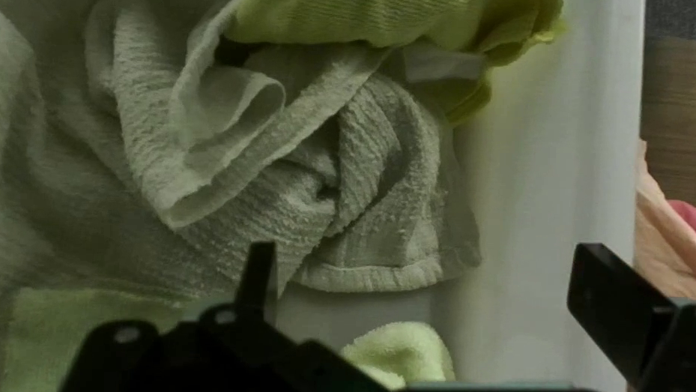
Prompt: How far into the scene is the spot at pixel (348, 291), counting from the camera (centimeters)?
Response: Estimated at 27.0 cm.

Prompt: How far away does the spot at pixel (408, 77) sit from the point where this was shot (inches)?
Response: 10.1 in or so.

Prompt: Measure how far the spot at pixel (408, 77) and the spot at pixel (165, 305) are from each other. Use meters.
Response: Around 0.152 m.

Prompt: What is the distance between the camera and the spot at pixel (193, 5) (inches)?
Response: Maybe 9.2 in.

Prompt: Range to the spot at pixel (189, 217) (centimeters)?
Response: Close to 19.9 cm.

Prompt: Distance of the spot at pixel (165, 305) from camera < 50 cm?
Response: Yes

